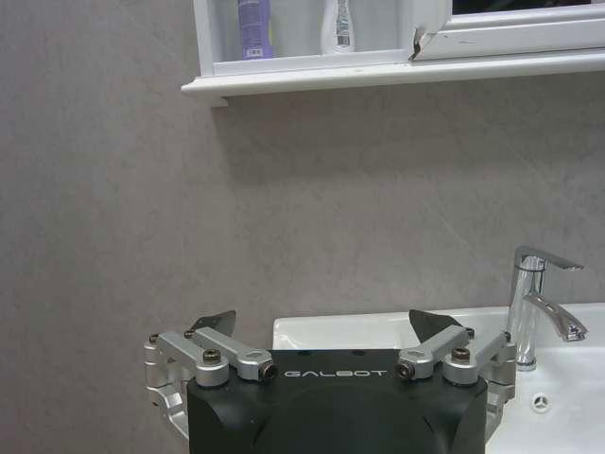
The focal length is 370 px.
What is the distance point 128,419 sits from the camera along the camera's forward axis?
2.376 feet

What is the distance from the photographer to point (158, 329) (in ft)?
2.24

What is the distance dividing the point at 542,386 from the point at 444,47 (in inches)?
19.70

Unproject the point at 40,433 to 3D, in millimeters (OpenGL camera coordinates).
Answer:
(-526, -403, -739)

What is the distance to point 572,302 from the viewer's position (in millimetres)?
645

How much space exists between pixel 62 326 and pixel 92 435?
23.6cm

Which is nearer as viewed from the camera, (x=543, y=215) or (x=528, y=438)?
(x=528, y=438)

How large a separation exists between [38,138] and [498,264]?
0.81 m

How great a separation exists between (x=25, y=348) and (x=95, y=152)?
403 mm

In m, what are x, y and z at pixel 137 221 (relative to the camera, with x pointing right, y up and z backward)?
(-0.286, 0.017, -0.641)

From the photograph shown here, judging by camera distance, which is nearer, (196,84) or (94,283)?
(196,84)

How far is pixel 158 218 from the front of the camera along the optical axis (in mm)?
638

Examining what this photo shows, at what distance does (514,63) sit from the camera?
462 mm

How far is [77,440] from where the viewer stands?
2.427 feet

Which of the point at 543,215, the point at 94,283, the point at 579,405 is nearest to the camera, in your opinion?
the point at 579,405

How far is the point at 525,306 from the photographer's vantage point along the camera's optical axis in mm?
558

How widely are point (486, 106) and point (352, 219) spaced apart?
27.6 centimetres

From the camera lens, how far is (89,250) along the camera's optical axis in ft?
2.15

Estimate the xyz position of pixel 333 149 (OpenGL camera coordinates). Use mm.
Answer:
(48, 132, -605)

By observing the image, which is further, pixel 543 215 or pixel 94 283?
pixel 94 283

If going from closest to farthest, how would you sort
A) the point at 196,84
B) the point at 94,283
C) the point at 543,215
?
the point at 196,84 → the point at 543,215 → the point at 94,283

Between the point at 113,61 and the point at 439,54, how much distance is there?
491 mm

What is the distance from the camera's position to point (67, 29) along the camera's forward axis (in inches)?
22.95
